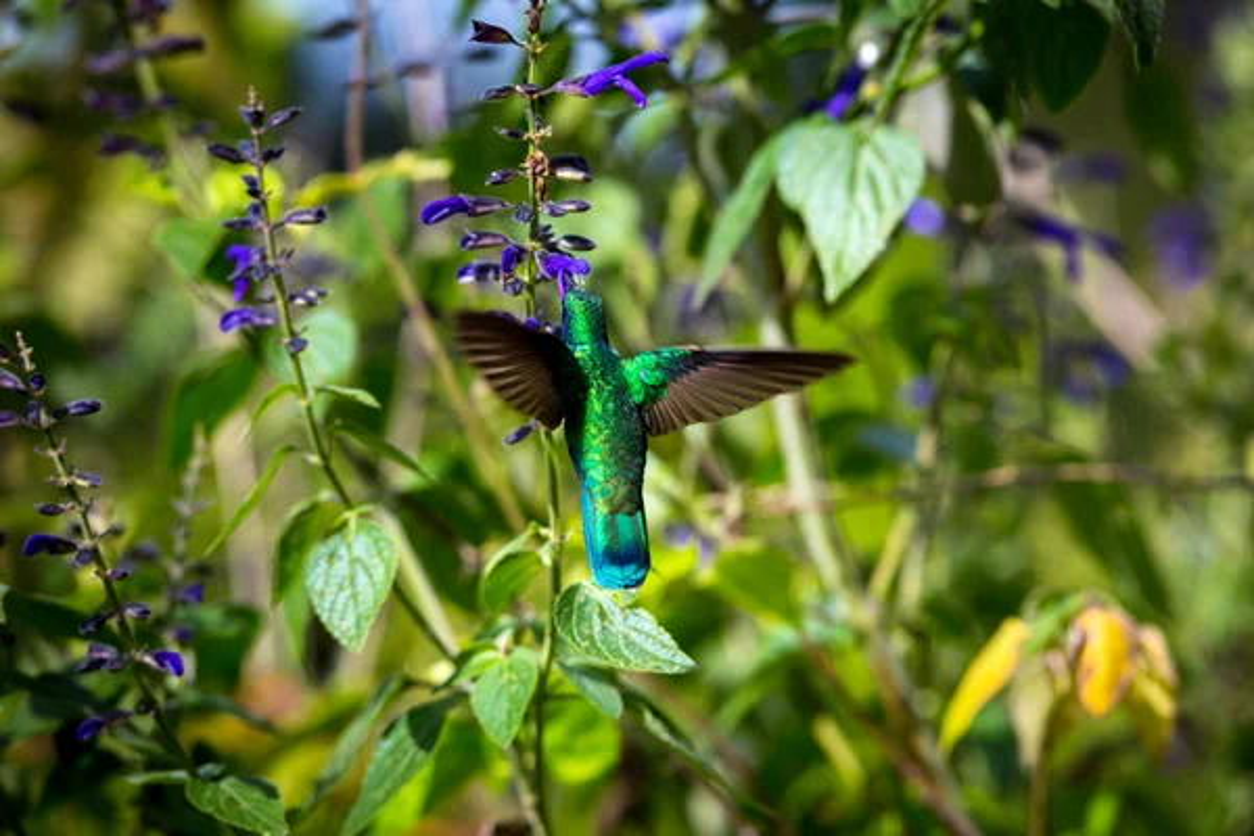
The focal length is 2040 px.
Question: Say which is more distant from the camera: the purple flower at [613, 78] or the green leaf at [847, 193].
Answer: The green leaf is deeper.

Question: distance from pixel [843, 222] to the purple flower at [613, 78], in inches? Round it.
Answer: About 5 inches, straight-line.

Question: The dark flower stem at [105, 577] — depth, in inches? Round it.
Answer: Depth: 25 inches.

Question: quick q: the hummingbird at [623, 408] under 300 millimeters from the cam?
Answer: no

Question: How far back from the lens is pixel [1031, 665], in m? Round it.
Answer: About 0.79 meters from the camera.

